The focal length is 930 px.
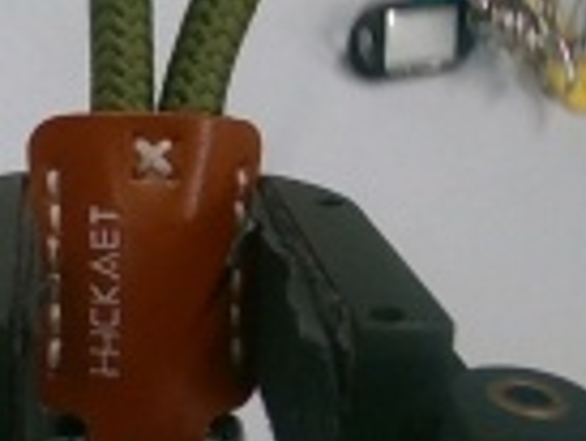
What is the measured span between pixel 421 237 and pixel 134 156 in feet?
0.567

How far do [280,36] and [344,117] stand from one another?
29 mm

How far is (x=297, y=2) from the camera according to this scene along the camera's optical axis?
0.273 metres

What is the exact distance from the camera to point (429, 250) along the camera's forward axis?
0.263 meters

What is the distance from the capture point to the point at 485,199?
0.281m

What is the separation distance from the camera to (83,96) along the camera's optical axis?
0.736ft

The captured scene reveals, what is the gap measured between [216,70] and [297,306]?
3.1cm

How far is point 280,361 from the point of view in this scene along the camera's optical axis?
95 millimetres

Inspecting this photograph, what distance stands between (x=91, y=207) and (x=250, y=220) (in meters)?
0.018

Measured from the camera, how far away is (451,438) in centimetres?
7.9

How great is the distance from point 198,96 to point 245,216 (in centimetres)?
1.4

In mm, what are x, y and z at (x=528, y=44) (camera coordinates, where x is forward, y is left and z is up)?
(299, -67, 52)

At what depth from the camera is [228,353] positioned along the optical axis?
10.2cm

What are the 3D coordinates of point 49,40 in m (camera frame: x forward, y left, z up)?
(0.226, 0.060, 0.045)

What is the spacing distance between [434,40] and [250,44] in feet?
0.187

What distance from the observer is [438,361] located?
0.082 m

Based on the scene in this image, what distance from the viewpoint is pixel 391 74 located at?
0.281m

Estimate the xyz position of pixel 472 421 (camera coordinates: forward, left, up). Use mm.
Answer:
(76, -13, -16)
